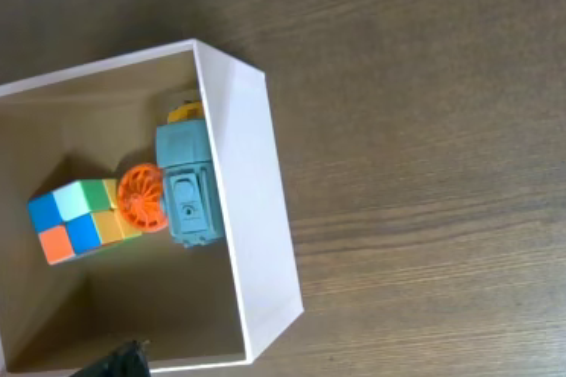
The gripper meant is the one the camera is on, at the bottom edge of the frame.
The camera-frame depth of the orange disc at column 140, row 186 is 37 cm.
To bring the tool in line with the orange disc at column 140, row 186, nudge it left.
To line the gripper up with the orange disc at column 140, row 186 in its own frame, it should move 16 cm to the left and 8 cm down.
